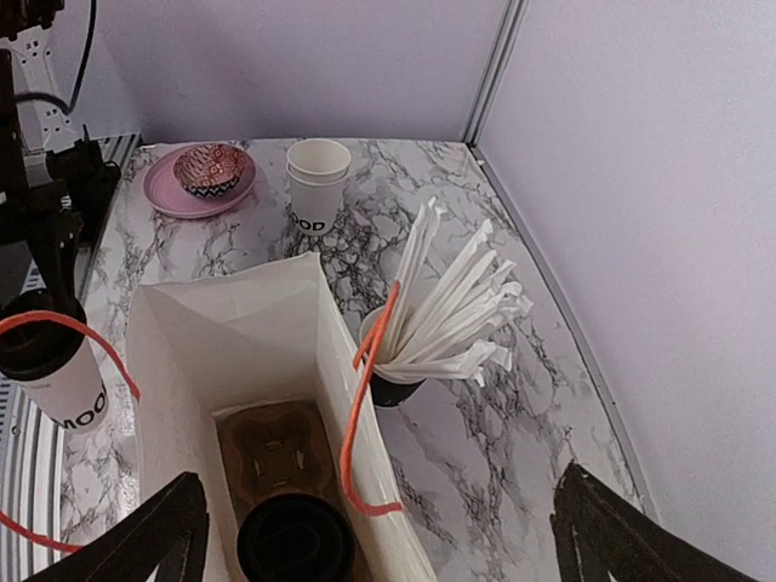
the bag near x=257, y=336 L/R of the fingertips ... left
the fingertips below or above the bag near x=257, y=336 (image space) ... below
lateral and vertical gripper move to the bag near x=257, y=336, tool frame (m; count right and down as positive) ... [-0.087, 0.072]
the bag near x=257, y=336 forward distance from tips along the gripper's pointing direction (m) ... 0.187
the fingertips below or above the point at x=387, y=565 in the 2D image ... above
